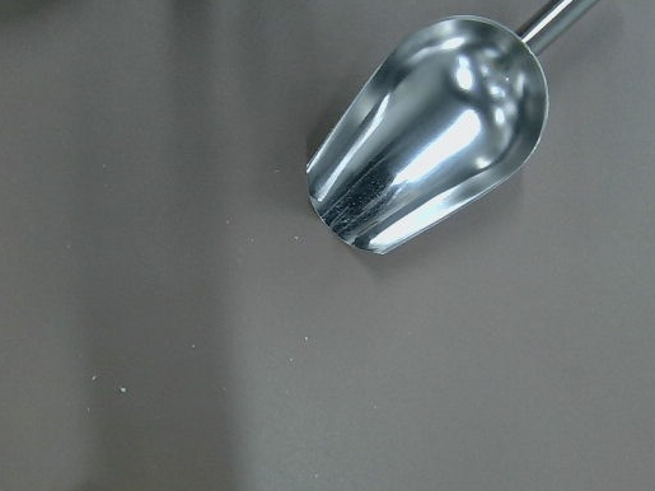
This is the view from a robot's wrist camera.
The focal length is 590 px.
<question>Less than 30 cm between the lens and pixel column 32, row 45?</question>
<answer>No</answer>
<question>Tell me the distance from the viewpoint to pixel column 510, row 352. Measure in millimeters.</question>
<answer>Depth: 370 mm.</answer>
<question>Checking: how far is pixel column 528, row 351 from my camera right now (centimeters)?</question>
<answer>Somewhere near 37.0 cm.</answer>
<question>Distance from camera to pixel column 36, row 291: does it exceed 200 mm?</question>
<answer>Yes</answer>
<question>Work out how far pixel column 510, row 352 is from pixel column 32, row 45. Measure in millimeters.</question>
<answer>My estimate is 353 mm.</answer>
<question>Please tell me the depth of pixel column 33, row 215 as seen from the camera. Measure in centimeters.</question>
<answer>It's 36.4 cm away.</answer>
